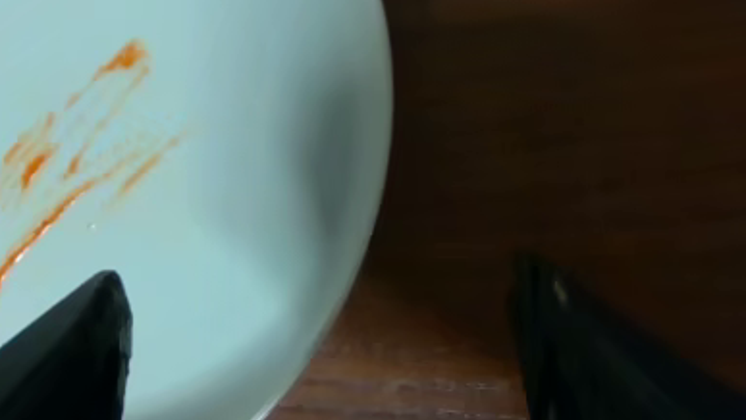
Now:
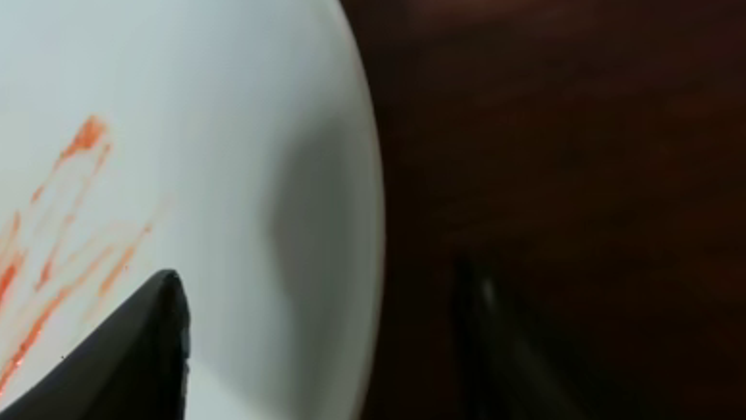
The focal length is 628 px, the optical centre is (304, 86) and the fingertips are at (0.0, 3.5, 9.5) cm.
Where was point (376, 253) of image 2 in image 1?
[376, 189]
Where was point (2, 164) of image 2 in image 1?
[41, 68]
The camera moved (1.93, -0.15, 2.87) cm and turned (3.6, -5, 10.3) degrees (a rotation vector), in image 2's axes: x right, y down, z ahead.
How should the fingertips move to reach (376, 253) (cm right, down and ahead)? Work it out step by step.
Same point in image 1: (376, 189)
Lens distortion: small
Corrected for the turn = (376, 189) rotated by (-3.6, 5, -10.3) degrees = (455, 212)
Disparity in x = 455 - 376 = 79 px
Pixels from centre = 455 - 304 = 151 px
Depth = (focal length * move right - pixels from centre * move ahead) / disparity = (628 * 1.93 - 151 * 2.87) / 79 = (1212.04 - 433.37) / 79 = 778.67 / 79 = 9.9 cm
Right of the camera = (x - centre x) * depth / focal length = (376 - 304) * 9.9 / 628 = 1.1 cm
Down from the camera = (y - centre y) * depth / focal length = (253 - 86) * 9.9 / 628 = 2.6 cm
Offset = (right, down, depth) - fingertips = (1.1, 2.6, 9.9) - (0.0, 3.5, 9.5) = (1.1, -0.9, 0.4) cm
Between the fingers? maybe
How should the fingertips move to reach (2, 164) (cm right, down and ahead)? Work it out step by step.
Same point in image 1: (41, 68)
Lens distortion: small
Corrected for the turn = (41, 68) rotated by (-3.6, 5, -10.3) degrees = (107, 148)
Disparity in x = 107 - 2 = 105 px
Pixels from centre = 107 - 304 = -197 px
Depth = (focal length * move right - pixels from centre * move ahead) / disparity = (628 * 1.93 - (-197) * 2.87) / 105 = (1212.04 - (-565.39)) / 105 = 1777.43 / 105 = 16.9 cm
Right of the camera = (x - centre x) * depth / focal length = (2 - 304) * 16.9 / 628 = -8.1 cm
Down from the camera = (y - centre y) * depth / focal length = (164 - 86) * 16.9 / 628 = 2.1 cm
Offset = (right, down, depth) - fingertips = (-8.1, 2.1, 16.9) - (0.0, 3.5, 9.5) = (-8.1, -1.4, 7.4) cm
Between the fingers? no
